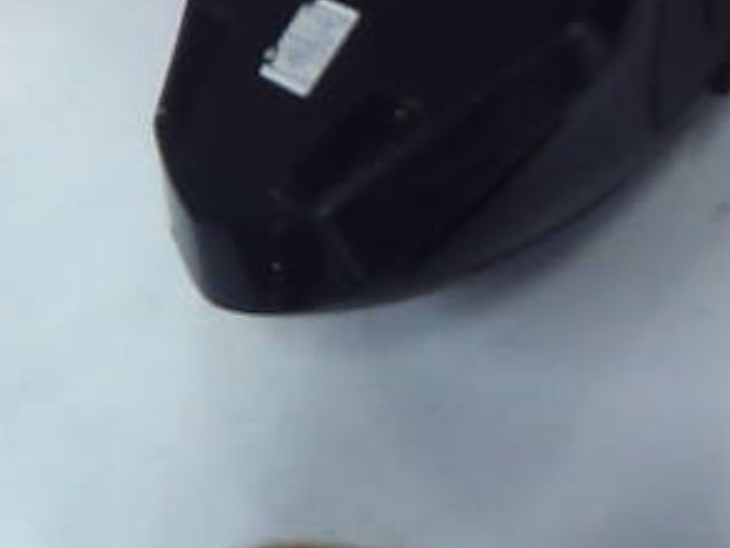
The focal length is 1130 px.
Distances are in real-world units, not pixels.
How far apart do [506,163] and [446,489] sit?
49mm

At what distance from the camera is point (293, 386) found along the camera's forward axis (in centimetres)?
15.9

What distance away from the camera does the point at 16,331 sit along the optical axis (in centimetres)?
17.7

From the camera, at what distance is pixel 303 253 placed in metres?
0.12

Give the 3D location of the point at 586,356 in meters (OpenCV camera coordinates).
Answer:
(0.029, 0.011, 0.146)

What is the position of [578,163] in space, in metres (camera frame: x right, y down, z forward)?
(0.023, -0.012, 0.122)

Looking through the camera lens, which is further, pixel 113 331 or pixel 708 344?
pixel 113 331

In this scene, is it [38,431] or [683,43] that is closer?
[683,43]

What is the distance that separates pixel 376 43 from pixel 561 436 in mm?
55

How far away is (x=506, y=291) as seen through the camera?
0.15 metres

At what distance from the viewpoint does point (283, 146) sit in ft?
0.40

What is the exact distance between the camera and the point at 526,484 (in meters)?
0.14

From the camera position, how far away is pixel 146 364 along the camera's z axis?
168 millimetres

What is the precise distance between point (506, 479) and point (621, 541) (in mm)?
17

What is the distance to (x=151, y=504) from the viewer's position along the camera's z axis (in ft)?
0.53

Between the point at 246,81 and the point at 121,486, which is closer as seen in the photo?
the point at 246,81

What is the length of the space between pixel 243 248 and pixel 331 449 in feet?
0.14

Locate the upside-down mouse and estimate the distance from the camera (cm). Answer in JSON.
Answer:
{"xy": [491, 28], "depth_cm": 11.6}
